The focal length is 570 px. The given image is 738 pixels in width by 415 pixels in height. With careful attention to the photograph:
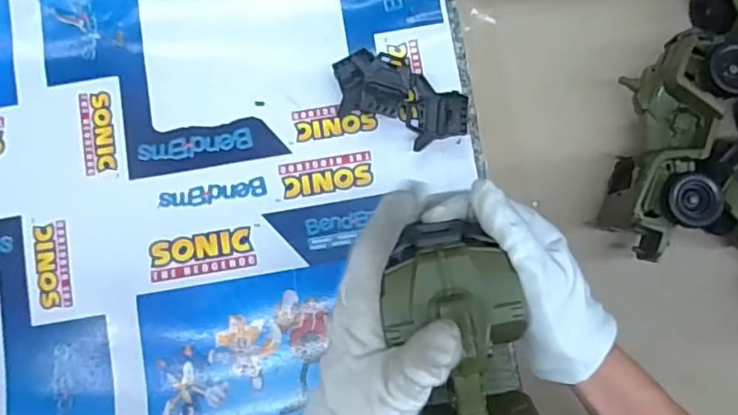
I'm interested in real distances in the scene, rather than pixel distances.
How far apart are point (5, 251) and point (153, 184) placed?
0.489ft

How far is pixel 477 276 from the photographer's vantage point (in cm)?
32.2

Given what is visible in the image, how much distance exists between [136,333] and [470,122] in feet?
1.18

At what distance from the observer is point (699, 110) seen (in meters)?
0.45

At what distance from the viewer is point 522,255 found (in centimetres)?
31.7

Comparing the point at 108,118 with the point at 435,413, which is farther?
the point at 108,118

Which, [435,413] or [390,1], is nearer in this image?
[435,413]

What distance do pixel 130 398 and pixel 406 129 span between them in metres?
0.35

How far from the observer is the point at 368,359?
0.31 m

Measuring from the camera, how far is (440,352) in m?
0.27

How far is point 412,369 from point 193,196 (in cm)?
32.6

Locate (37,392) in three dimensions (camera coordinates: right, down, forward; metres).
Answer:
(-0.297, 0.165, 0.531)

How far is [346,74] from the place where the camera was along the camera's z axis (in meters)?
0.53

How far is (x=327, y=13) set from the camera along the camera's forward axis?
550mm

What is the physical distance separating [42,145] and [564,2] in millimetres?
511

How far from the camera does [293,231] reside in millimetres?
534

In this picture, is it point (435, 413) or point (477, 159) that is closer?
point (435, 413)

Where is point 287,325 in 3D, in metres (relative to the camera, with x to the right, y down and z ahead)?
(-0.073, 0.106, 0.522)

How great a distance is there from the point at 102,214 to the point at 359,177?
0.24 meters

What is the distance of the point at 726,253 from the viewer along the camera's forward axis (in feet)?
1.68

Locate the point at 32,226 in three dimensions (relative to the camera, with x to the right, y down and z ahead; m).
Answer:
(-0.308, 0.017, 0.542)
